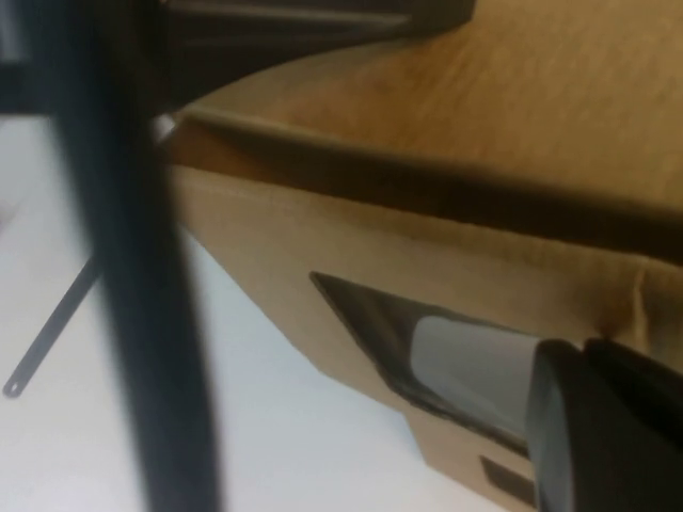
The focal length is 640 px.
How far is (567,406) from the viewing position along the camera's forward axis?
88 mm

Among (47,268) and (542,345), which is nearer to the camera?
(542,345)

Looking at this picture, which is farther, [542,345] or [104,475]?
[104,475]

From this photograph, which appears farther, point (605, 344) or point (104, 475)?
point (104, 475)

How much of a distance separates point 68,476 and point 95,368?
0.260 ft

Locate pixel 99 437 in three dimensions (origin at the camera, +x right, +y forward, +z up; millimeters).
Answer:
(-161, 449, -121)

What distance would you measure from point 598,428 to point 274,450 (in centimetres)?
39.2

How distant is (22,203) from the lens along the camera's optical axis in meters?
0.64

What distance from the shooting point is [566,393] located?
0.09m

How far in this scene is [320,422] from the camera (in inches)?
17.47

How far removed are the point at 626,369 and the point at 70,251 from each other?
0.54 m

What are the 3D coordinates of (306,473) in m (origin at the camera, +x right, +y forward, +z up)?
(-0.017, 0.428, -0.139)

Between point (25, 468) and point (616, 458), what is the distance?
48.6 centimetres

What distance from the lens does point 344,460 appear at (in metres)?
0.42

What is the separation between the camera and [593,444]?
0.07 m

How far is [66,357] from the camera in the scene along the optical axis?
0.50 m

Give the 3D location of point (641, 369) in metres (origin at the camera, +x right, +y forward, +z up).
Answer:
(0.046, 0.096, -0.016)

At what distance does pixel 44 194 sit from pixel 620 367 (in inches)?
24.93

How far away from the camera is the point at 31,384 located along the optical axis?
500 mm

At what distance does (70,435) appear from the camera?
1.512 ft
